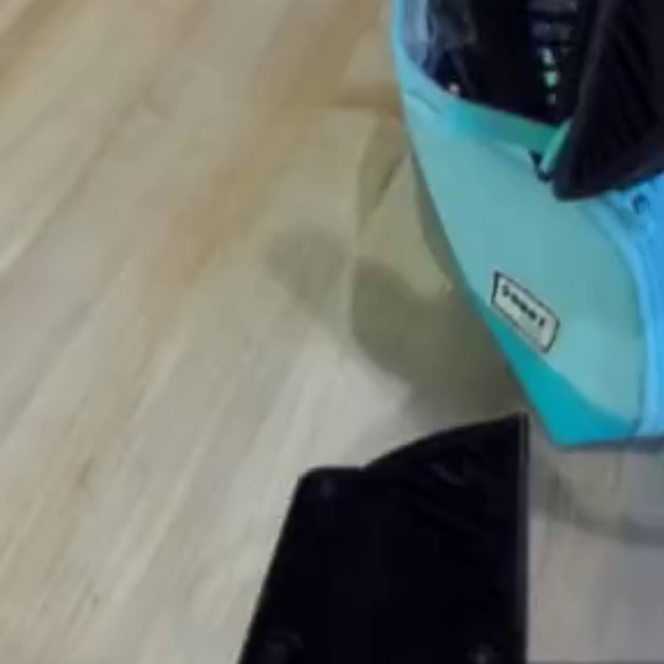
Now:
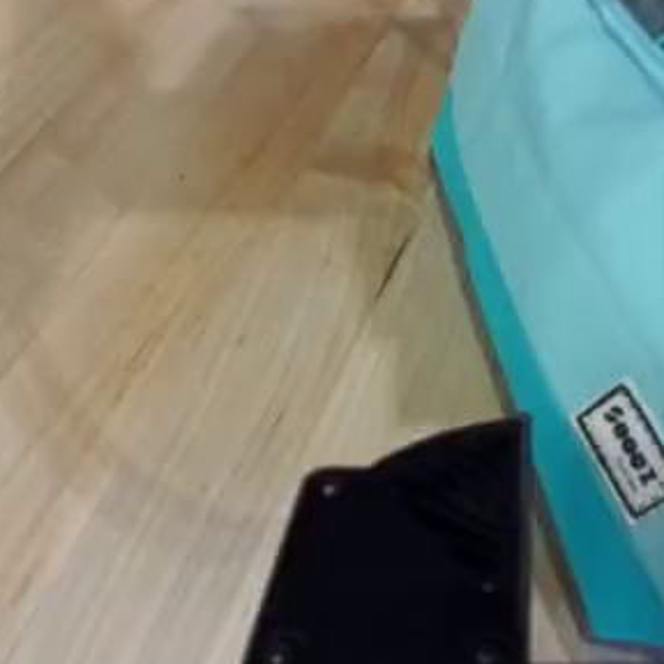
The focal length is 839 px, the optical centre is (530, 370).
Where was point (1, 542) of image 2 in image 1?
[120, 377]
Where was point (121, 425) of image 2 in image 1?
[195, 300]
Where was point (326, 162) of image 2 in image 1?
[343, 102]
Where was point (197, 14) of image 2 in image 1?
out of view
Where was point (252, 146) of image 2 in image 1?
[288, 94]
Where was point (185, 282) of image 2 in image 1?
[239, 199]
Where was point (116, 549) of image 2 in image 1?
[192, 380]
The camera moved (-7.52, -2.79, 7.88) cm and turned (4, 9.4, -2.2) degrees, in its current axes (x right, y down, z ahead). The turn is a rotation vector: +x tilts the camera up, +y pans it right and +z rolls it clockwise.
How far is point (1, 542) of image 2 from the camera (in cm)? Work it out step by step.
In image 1: (120, 377)
Lens distortion: small
With the camera's turn undone = (120, 377) rotated by (-4, -9.4, 2.2) degrees = (-70, 419)
Parallax in y = 419 - 542 = -123 px
Pixels from centre = 419 - 370 = 49 px
Depth = (focal length · move down - pixels from centre · move ahead) / parallax = (839 · (-2.79) - 49 · 7.88) / (-123) = (-2340.81 - 386.12) / (-123) = -2726.93 / (-123) = 22.2 cm
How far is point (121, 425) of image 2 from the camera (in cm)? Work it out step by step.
In image 1: (195, 300)
Lens distortion: small
With the camera's turn undone = (195, 300) rotated by (-4, -9.4, 2.2) degrees = (27, 339)
Parallax in x = 27 - 121 = -94 px
Pixels from centre = 27 - 530 = -503 px
Depth = (focal length · move right - pixels from centre · move ahead) / parallax = (839 · (-7.52) - (-503) · 7.88) / (-94) = (-6309.28 - (-3963.64)) / (-94) = -2345.64 / (-94) = 25.0 cm
